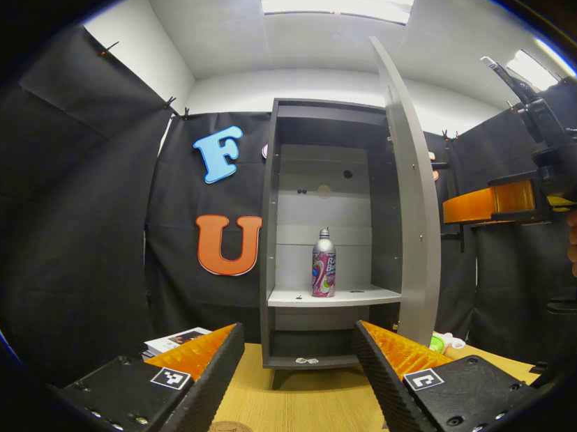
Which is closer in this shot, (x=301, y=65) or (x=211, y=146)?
(x=211, y=146)

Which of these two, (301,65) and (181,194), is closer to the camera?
(181,194)

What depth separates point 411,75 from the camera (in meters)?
1.54

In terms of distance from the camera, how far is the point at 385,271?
1.915 feet

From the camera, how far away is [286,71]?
168.1 centimetres

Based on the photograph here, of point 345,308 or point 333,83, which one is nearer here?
point 345,308

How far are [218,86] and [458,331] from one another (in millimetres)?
2782

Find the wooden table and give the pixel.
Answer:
(315, 414)

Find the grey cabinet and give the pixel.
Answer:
(280, 219)

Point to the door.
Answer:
(416, 219)

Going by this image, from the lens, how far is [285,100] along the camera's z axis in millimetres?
582

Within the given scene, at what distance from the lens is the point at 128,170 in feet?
2.57

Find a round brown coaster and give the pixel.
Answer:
[231,431]

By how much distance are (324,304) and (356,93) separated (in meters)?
1.90

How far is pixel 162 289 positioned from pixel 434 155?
165.9 centimetres

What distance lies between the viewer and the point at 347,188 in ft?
2.55

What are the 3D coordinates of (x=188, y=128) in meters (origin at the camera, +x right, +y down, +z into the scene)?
(-0.570, -0.564, 1.088)

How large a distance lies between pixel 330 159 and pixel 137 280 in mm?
983

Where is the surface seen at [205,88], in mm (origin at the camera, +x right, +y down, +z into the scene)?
(-805, -1367, 1686)

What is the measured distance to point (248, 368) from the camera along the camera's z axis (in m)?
0.56

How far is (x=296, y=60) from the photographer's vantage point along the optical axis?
1.63m
